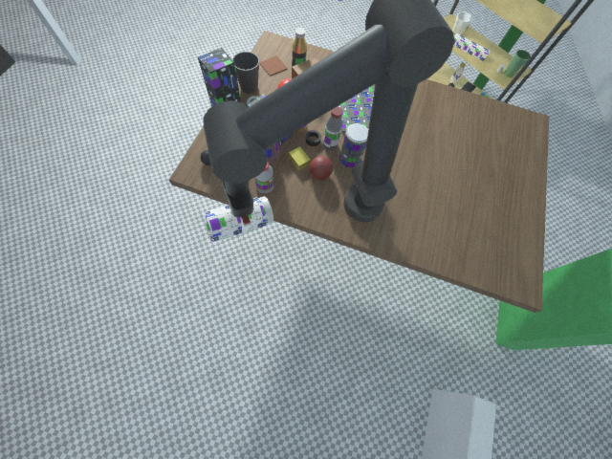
1. I'd like the distance from the camera to the spot at (149, 296).
Options: 281.6 cm | 160.5 cm
160.5 cm
2. Hey, which is nearer the camera, the block near (299, 158) or the tile near (273, 65)?
Options: the block | the tile
the block
3. Calculate the distance from the spot at (316, 177) to the block near (299, 158).
Options: 38.4 cm | 17.9 cm | 8.3 cm | 82.6 cm
8.3 cm
4. how far away is the jar near (231, 226) from the camera in this shot
Options: 181.8 cm | 113.5 cm | 70.8 cm
70.8 cm
5. Which one is less deep in the scene, the spot at (404, 121) or the bottle near (333, 129)?
Options: the bottle near (333, 129) | the spot at (404, 121)
the spot at (404, 121)
